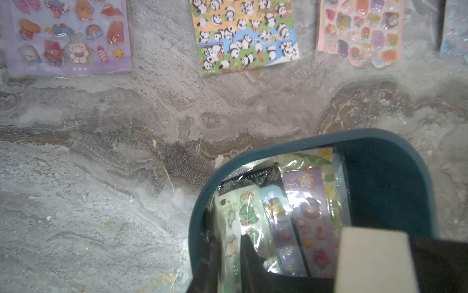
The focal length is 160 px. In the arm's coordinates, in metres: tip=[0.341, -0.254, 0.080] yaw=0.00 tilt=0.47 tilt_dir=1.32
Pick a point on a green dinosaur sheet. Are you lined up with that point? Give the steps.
Green dinosaur sheet: pixel (249, 210)
Going straight down, the gripper lands at: (221, 204)
Offset right in the picture ≈ 0.022 m
Offset up in the picture ≈ 0.002 m
Picture right, in the arm's axes = (cos(yaw), sin(yaw)) = (cos(0.00), sin(0.00)) = (1.000, 0.000)
Picture up, in the arm's axes = (-sin(yaw), cos(yaw)) = (0.000, 1.000)
Move = offset right × picture right + offset up × picture up = 0.022 × (1.000, 0.000) + 0.002 × (0.000, 1.000) = (0.022, 0.002) m
Goal = tip + move = (0.341, -0.254) + (0.022, 0.002) = (0.363, -0.252) m
Length of the move = √(0.022² + 0.002²) = 0.022 m
Lined up (within 0.02 m)? 0.022 ≥ 0.02, so no
